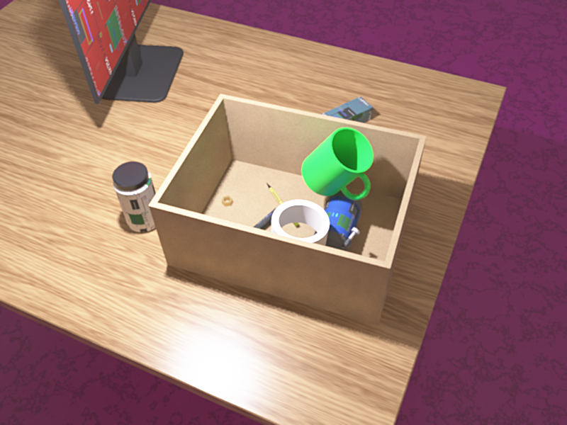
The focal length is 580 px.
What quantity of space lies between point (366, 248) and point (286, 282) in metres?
0.19

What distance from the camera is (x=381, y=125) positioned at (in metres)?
1.31

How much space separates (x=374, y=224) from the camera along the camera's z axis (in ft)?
3.69

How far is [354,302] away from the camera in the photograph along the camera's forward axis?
0.96 m

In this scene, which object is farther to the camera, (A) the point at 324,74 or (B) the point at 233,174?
(A) the point at 324,74

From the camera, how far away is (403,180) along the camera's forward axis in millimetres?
1125

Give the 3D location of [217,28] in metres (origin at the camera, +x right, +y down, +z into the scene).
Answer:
(-0.180, -0.499, 1.576)

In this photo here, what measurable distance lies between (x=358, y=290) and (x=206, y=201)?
0.39m

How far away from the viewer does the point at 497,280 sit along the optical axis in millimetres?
1895

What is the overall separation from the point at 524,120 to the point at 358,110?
1.38m

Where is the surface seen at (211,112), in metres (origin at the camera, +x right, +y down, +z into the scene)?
(-0.136, -0.189, 1.095)

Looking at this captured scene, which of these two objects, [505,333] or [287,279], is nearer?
[287,279]

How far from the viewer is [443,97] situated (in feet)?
4.49

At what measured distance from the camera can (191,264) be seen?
104.8cm

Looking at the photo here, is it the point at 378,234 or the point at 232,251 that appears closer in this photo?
the point at 232,251

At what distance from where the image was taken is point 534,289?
1.87 metres

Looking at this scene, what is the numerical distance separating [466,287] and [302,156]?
3.187 feet
